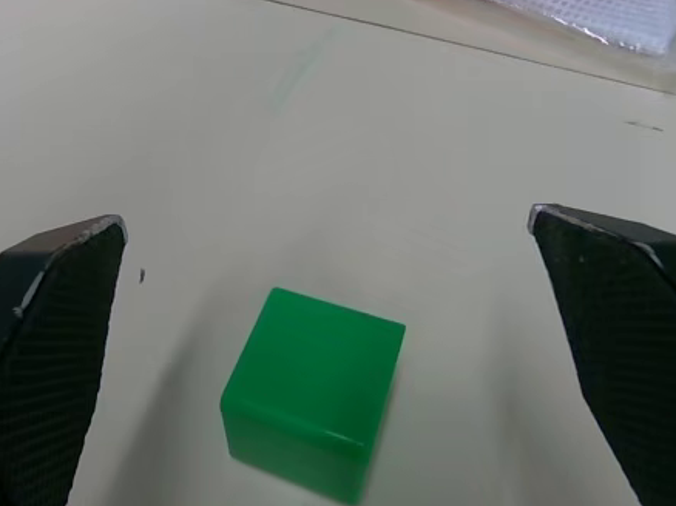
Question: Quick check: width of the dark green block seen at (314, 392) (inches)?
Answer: 1.1 inches

